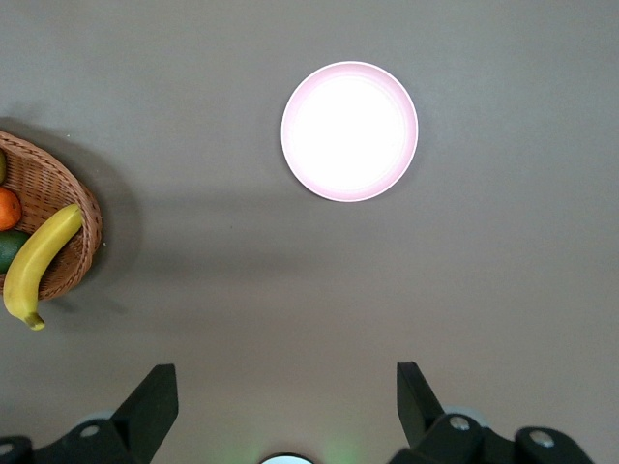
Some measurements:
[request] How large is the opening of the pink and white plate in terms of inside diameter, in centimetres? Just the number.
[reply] 17.9
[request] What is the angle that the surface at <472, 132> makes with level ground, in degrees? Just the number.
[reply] 0
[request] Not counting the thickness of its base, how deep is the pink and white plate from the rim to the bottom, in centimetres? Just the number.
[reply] 1.6
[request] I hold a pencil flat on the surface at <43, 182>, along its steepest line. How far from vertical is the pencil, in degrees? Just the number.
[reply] 85
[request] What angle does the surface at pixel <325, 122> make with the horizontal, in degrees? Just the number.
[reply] 1
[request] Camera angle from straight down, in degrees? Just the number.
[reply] 13
